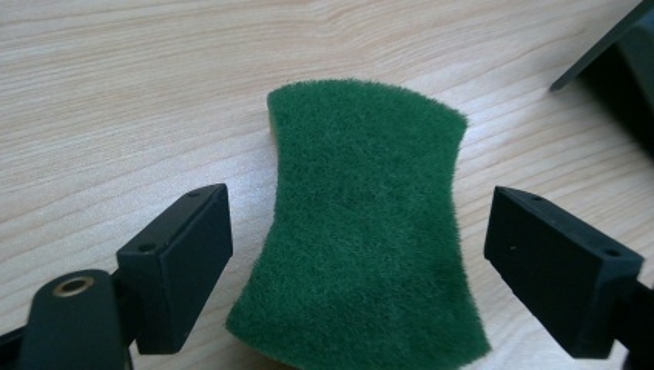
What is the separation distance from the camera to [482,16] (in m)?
0.185

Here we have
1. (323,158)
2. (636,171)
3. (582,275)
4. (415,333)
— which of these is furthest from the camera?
(636,171)

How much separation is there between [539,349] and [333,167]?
10.3cm

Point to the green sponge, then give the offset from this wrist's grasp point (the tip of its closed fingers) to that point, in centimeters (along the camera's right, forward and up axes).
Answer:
(363,232), offset (0.2, -0.9, -0.7)

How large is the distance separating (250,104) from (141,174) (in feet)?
0.181

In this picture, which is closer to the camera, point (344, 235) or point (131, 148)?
point (344, 235)

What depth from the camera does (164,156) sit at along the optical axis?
140mm

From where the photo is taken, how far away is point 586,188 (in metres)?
0.151

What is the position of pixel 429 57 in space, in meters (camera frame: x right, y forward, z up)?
(0.052, 0.171, 0.065)

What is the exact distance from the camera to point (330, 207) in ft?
0.351

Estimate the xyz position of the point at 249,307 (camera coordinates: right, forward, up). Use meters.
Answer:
(-0.023, 0.096, -0.035)

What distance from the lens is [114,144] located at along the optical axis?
0.140 m

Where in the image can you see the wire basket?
(616,62)

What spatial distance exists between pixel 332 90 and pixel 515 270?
84 millimetres

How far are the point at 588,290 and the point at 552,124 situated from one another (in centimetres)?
12.6

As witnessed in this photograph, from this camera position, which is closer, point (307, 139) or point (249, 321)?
point (249, 321)

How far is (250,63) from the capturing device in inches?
6.32

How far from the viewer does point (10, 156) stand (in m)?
0.134

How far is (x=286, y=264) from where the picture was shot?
0.328ft
